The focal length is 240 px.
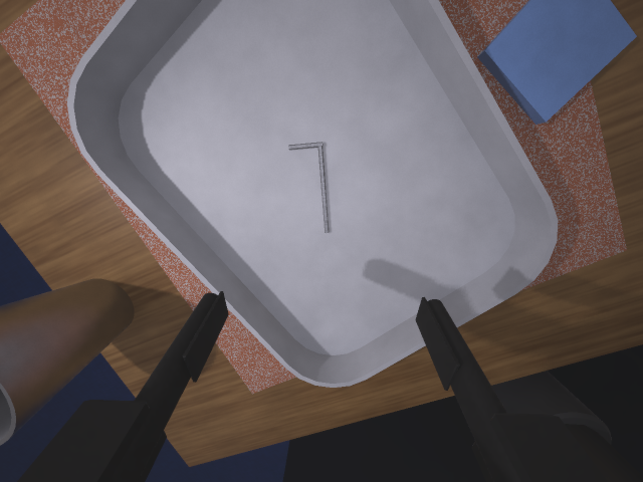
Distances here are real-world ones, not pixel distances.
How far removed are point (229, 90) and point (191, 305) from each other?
202 millimetres

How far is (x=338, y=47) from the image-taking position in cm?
17.4

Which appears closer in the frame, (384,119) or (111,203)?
(384,119)

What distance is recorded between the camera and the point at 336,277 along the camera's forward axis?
22.3cm

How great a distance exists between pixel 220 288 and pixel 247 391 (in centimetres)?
14.9

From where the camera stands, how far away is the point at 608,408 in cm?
38.4

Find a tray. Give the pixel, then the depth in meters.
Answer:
[255, 201], 0.208 meters

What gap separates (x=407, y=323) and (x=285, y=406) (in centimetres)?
17.2

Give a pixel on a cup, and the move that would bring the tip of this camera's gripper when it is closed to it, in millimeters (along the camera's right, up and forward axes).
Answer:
[54,343], offset (-194, -40, 46)

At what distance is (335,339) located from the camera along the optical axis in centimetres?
24.2

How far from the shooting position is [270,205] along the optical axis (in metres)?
0.21

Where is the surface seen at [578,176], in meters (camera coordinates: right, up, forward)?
(0.207, 0.052, 0.192)

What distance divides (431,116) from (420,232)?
9.2 centimetres

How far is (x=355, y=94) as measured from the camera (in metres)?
0.18

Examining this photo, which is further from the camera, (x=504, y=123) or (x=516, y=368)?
(x=516, y=368)

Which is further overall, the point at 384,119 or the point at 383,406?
the point at 383,406

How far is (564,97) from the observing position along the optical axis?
0.558ft

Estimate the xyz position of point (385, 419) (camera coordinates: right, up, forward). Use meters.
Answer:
(0.138, -0.384, 0.512)

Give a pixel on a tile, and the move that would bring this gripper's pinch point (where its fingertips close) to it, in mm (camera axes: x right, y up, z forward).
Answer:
(555, 51), offset (160, 165, 37)

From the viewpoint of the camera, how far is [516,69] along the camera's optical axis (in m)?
0.17

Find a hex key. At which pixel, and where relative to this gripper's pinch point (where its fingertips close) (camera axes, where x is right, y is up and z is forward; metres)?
[322, 176], offset (0.000, 0.088, 0.069)
